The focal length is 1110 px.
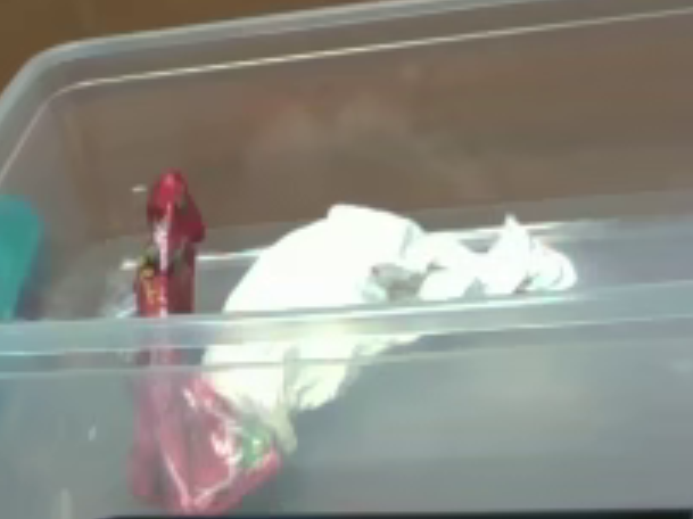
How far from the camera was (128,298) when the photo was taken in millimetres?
430

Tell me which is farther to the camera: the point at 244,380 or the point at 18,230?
the point at 18,230

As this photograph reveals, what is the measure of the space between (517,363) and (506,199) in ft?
0.615

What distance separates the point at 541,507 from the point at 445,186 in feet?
0.574

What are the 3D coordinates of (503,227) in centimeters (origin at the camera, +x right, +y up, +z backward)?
(5.4, 1.3, -41.2)

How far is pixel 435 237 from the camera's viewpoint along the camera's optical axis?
0.406m

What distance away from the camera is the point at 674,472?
28.8 centimetres

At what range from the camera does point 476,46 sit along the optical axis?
41.3 centimetres

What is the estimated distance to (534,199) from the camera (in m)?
0.451

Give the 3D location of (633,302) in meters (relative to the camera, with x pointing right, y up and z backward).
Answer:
(0.060, -0.008, -0.257)

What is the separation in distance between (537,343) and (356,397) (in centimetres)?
4.5

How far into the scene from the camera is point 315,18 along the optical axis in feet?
1.339

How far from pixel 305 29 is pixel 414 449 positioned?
180 mm

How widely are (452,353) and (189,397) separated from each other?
65 millimetres

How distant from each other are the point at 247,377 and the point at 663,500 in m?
0.106

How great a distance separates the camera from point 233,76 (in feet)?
1.363

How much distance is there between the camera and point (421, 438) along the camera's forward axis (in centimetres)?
28.6

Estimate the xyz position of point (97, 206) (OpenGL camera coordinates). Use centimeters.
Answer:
(-10.1, 2.1, -43.9)

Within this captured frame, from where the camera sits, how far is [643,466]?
28.7cm
